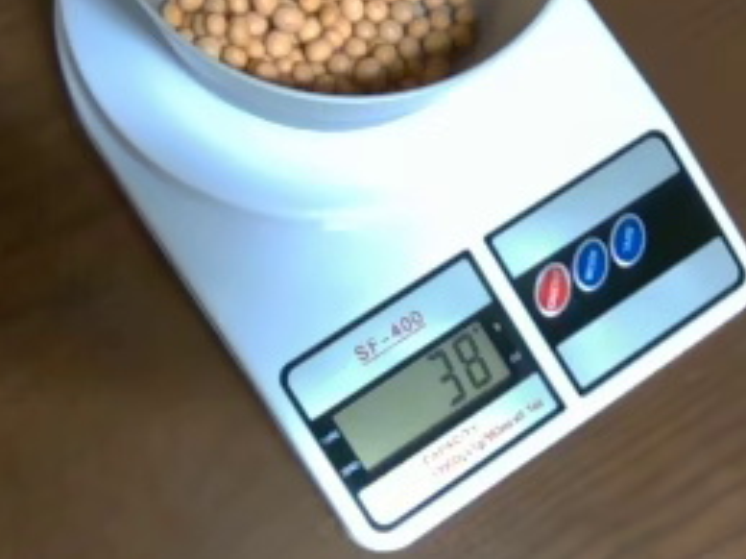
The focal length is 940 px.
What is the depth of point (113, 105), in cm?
25.3
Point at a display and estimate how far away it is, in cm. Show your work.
Position in the image: (456, 376)
Edges: (349, 440), (493, 350)
Apparent size = sqrt((493 - 349)^2 + (440 - 350)^2) = 170 px
True size: about 5.0 cm
Distance = focal length * true size / apparent size = 940 * 5.0 / 170 = 27.6 cm
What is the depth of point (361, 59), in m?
0.248
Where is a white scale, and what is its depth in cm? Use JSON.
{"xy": [456, 266], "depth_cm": 27.3}
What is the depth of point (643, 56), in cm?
31.4
